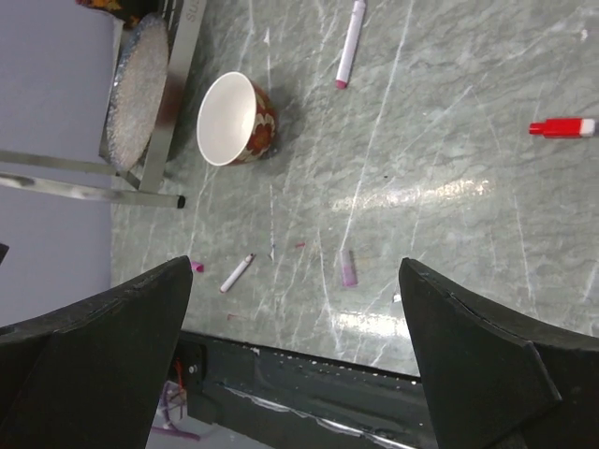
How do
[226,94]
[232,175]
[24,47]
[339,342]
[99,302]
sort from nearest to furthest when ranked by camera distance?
[99,302] < [339,342] < [226,94] < [232,175] < [24,47]

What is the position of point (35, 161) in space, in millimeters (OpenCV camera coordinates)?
(-496, -111, 665)

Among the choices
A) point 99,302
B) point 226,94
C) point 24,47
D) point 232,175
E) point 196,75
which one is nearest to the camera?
point 99,302

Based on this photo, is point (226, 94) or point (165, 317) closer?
point (165, 317)

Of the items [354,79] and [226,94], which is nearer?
[354,79]

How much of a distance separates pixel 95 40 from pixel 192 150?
46.9 centimetres

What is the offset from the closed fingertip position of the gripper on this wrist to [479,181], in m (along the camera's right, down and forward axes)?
(0.156, -0.054, 0.170)

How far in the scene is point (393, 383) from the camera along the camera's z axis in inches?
14.25

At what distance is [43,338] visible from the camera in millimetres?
72

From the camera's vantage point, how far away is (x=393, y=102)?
0.376m

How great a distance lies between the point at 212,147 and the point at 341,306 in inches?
10.40

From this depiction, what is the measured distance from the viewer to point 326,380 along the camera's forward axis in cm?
41.3

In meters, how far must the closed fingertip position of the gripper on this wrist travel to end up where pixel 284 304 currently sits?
0.326

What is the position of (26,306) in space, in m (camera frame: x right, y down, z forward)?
(-0.546, 0.164, 0.710)

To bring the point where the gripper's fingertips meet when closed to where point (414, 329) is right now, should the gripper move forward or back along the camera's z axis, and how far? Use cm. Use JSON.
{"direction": "back", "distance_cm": 1.9}

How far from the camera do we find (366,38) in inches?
15.75

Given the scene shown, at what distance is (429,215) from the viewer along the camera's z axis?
13.68 inches

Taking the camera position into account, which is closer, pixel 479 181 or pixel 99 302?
pixel 99 302

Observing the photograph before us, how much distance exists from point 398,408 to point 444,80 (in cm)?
31.7

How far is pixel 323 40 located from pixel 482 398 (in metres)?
0.442

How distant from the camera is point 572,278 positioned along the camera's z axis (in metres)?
0.274

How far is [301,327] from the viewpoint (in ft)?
1.454

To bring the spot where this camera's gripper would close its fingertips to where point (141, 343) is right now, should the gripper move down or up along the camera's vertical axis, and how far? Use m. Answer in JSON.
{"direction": "down", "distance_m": 0.017}

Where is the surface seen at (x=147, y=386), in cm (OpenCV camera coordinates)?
(-4.9, 5.1, 11.2)

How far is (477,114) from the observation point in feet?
1.058

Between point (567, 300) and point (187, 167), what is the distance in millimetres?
545

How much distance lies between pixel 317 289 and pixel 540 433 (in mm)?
368
